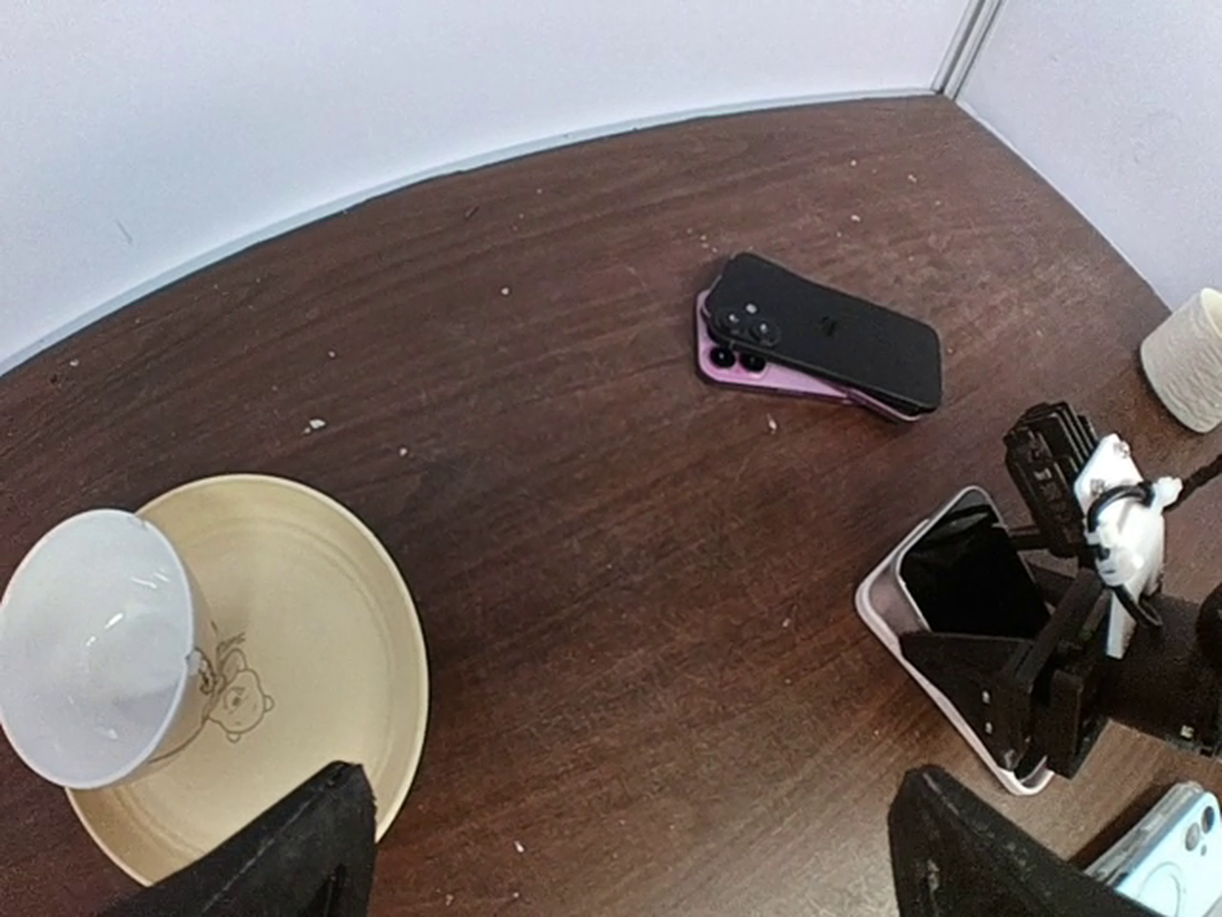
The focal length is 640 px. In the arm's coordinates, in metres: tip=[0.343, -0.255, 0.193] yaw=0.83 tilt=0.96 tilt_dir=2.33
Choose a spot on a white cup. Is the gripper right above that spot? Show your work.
White cup: at (107, 639)
Where the gripper would land: (591, 816)
Gap right in the image ≈ -0.231 m
Gap up in the image ≈ 0.048 m
Image right, in the arm's axes = (cos(yaw), sin(yaw)) = (cos(0.83), sin(0.83)) = (0.675, 0.738)
Image up, in the arm's axes = (-sin(yaw), cos(yaw)) = (-0.738, 0.675)
Move = gap right × image right + gap up × image up = -0.231 × (0.675, 0.738) + 0.048 × (-0.738, 0.675) = (-0.191, -0.138) m
Target = tip + move = (0.343, -0.255) + (-0.191, -0.138) = (0.152, -0.393) m
Length of the move = √((-0.191)² + (-0.138)²) = 0.236 m
Lined up (within 0.02 m)? 0.236 ≥ 0.02, so no
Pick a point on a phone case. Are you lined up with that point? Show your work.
Phone case: at (787, 319)
Where the gripper would land: (591, 816)
Gap right in the image ≈ 0.105 m
Gap up in the image ≈ 0.261 m
Image right, in the arm's axes = (cos(yaw), sin(yaw)) = (cos(0.83), sin(0.83)) = (0.675, 0.738)
Image up, in the arm's axes = (-sin(yaw), cos(yaw)) = (-0.738, 0.675)
Move = gap right × image right + gap up × image up = 0.105 × (0.675, 0.738) + 0.261 × (-0.738, 0.675) = (-0.122, 0.254) m
Target = tip + move = (0.343, -0.255) + (-0.122, 0.254) = (0.221, -0.001) m
Length of the move = √((-0.122)² + 0.254²) = 0.282 m
Lined up (within 0.02 m)? 0.282 ≥ 0.02, so no
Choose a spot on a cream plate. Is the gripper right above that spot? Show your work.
Cream plate: at (319, 654)
Where the gripper would land: (591, 816)
Gap right in the image ≈ -0.126 m
Gap up in the image ≈ 0.062 m
Image right, in the arm's axes = (cos(yaw), sin(yaw)) = (cos(0.83), sin(0.83)) = (0.675, 0.738)
Image up, in the arm's axes = (-sin(yaw), cos(yaw)) = (-0.738, 0.675)
Move = gap right × image right + gap up × image up = -0.126 × (0.675, 0.738) + 0.062 × (-0.738, 0.675) = (-0.131, -0.051) m
Target = tip + move = (0.343, -0.255) + (-0.131, -0.051) = (0.212, -0.306) m
Length of the move = √((-0.131)² + (-0.051)²) = 0.141 m
Lined up (within 0.02 m)? 0.141 ≥ 0.02, so no
